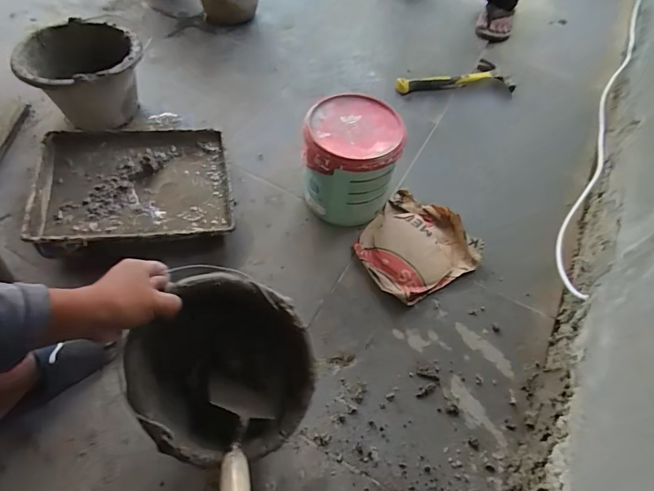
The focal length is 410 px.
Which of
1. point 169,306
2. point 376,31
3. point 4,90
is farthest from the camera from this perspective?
point 376,31

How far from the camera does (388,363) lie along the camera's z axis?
71.0 cm

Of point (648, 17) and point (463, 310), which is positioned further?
point (648, 17)

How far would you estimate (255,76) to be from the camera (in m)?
1.175

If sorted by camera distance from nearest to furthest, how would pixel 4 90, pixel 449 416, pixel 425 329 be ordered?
pixel 449 416, pixel 425 329, pixel 4 90

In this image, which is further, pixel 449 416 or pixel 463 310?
pixel 463 310

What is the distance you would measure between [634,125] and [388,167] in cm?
53.9

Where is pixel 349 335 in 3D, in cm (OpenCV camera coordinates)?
(4.0, 15.9, 73.3)

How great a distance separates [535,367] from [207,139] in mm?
797

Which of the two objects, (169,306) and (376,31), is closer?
(169,306)

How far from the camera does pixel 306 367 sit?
1.862 ft

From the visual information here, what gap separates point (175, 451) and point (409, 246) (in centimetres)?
53.0

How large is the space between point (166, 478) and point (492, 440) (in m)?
0.495

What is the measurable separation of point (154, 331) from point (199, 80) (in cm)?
83.7

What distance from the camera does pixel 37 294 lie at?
382 millimetres

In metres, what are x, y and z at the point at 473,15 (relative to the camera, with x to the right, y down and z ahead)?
(0.464, -0.732, 1.313)

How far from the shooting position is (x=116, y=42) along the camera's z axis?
0.938 meters

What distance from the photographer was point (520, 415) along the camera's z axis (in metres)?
0.669

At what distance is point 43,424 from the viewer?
0.623 meters

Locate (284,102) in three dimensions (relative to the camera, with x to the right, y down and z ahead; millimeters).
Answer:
(-119, -399, 1154)

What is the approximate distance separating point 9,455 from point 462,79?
125.6 centimetres

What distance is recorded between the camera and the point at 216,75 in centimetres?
119.8

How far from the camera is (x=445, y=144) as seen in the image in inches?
39.58
